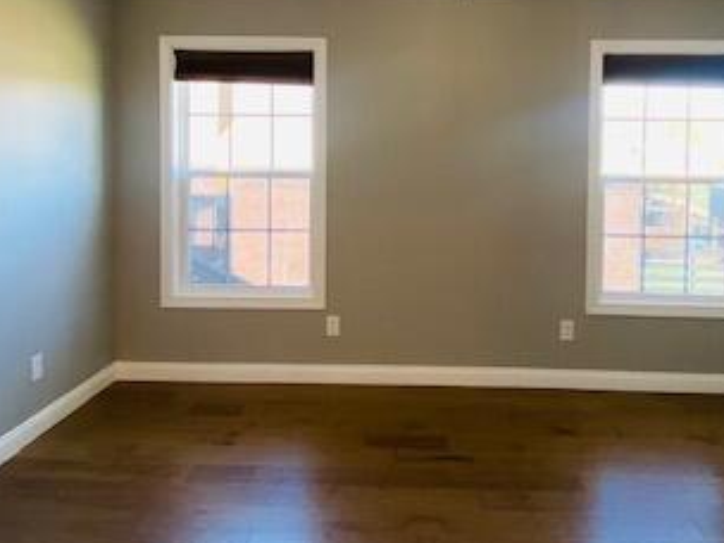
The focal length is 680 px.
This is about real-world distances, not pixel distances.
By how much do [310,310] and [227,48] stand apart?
165cm

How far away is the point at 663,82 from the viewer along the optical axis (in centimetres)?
368

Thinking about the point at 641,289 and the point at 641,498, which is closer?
the point at 641,498

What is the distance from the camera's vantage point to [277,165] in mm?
4169

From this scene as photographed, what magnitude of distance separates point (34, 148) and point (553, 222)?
279 cm

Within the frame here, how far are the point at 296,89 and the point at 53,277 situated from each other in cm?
164

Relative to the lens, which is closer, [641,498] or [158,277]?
[641,498]

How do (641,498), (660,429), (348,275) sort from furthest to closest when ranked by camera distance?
(348,275) → (660,429) → (641,498)

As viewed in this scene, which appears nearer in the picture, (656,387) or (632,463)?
(632,463)

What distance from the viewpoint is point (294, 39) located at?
12.8 ft

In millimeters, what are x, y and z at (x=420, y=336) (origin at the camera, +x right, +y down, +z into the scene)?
(369, 365, 4173)

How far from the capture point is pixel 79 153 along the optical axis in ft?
12.5

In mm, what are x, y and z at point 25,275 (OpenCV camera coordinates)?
(-1588, -19, 3477)

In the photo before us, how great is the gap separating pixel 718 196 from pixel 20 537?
12.5 feet

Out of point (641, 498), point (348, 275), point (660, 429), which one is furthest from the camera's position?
point (348, 275)

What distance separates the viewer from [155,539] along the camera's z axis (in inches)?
110

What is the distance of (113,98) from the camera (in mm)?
4069

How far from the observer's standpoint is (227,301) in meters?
4.28

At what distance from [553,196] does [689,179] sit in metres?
0.84

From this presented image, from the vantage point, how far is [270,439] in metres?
3.55

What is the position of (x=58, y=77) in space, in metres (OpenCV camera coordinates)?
(-1.54, -1.02, 3.54)

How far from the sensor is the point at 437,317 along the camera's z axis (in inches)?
163

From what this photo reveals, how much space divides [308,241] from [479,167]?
3.71ft
